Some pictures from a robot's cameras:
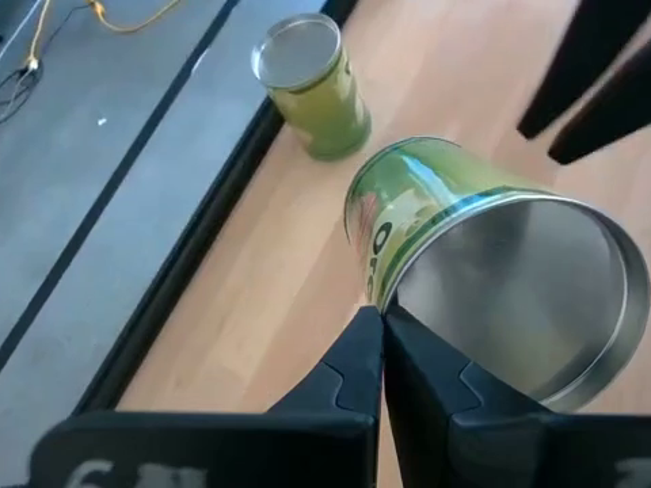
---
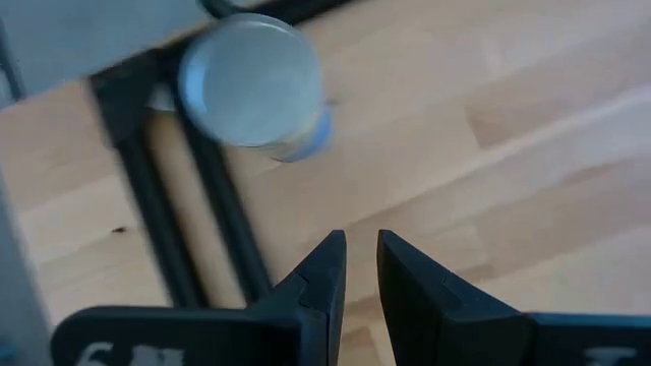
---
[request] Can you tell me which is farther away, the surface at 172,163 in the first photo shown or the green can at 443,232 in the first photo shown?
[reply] The surface at 172,163 in the first photo shown.
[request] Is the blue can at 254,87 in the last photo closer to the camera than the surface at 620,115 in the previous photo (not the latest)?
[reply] No.
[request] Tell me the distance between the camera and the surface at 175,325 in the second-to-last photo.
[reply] 38 cm.
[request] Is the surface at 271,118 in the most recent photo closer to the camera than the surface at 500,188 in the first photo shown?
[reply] No.
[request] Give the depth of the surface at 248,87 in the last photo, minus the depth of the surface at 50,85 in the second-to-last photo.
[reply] -191 cm.
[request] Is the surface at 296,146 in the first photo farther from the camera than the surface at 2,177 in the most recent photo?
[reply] Yes.
